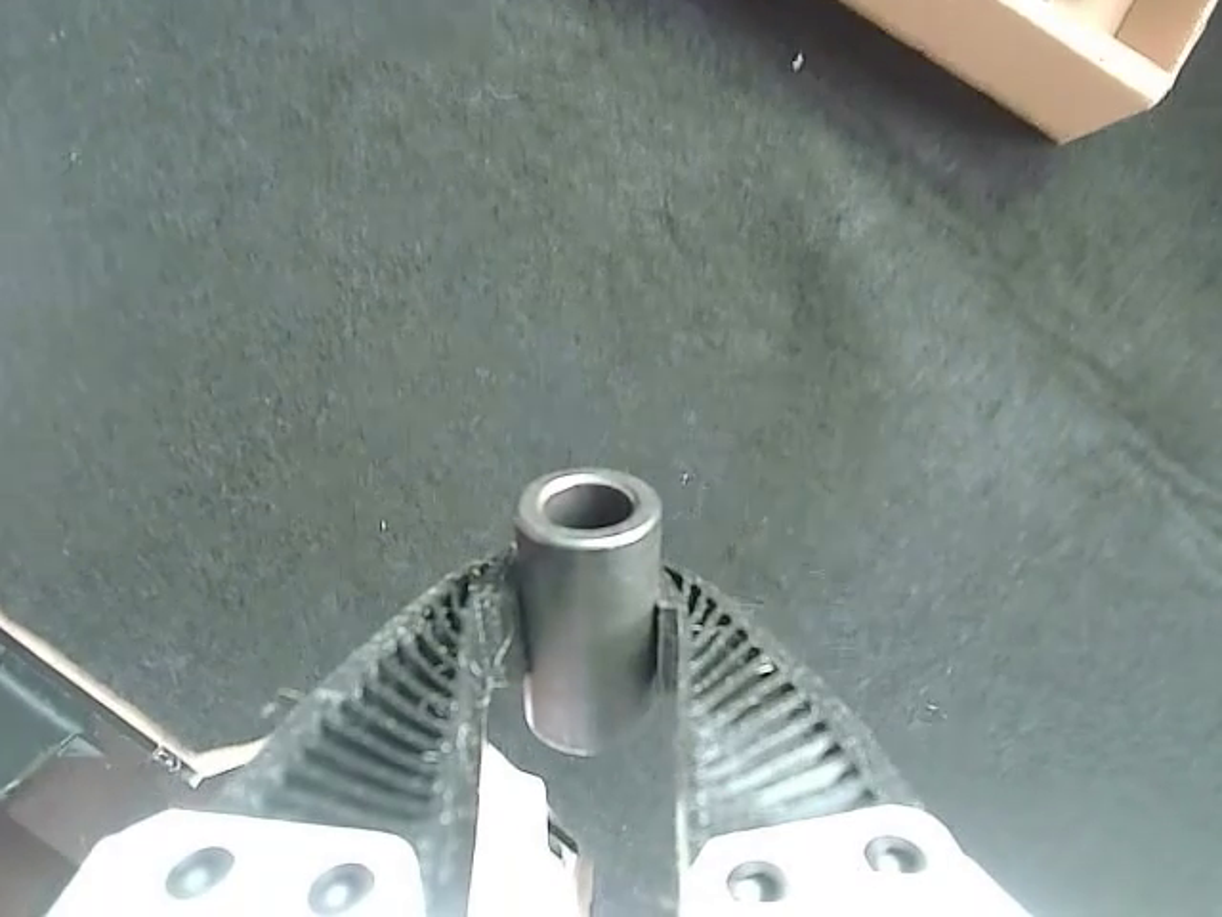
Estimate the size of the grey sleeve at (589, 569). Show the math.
Actual size ≈ 4.3 cm
Edges: (589, 469), (589, 755)
Apparent size = 755 − 469 = 286 px
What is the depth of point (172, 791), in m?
0.24
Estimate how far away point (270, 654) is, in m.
0.24
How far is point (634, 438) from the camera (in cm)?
25.4
